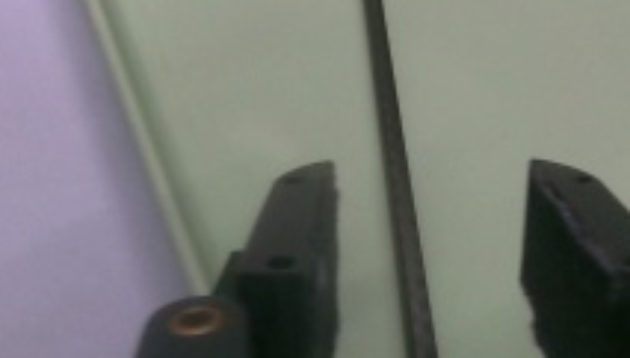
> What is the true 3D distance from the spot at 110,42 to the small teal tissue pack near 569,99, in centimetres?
Can't see any small teal tissue pack.
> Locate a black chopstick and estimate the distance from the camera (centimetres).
388,176, 15.2 cm
